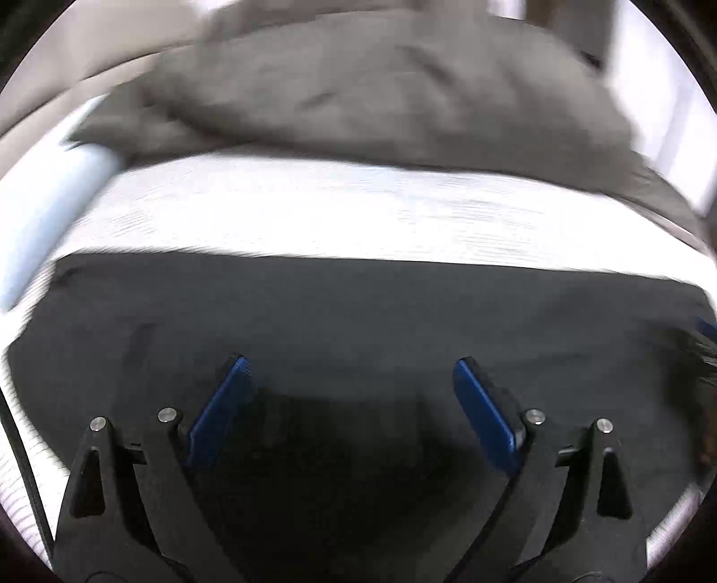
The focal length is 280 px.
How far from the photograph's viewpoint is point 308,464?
0.119m

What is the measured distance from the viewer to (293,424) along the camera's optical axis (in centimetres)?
13.4

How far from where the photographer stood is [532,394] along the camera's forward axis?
0.462 feet

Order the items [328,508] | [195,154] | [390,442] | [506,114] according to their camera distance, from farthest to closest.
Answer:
[195,154], [506,114], [390,442], [328,508]

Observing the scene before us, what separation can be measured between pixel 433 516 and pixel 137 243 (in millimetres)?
360

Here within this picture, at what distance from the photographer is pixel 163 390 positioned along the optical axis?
135 mm

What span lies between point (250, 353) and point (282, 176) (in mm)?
251

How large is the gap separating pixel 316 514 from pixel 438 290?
162 mm

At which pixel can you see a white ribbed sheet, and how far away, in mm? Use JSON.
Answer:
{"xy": [341, 211], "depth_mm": 289}

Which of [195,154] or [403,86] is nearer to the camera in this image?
[403,86]

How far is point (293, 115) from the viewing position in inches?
12.95

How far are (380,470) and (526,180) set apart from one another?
45.9 centimetres

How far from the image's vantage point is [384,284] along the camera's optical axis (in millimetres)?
195

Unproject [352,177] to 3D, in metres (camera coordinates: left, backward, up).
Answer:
(0.001, -0.336, 0.138)

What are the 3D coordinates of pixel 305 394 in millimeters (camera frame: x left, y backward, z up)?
(27, -145, -61)

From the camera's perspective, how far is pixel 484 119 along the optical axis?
12.01 inches

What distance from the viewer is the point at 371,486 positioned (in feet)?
0.368

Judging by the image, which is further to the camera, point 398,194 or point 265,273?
point 398,194
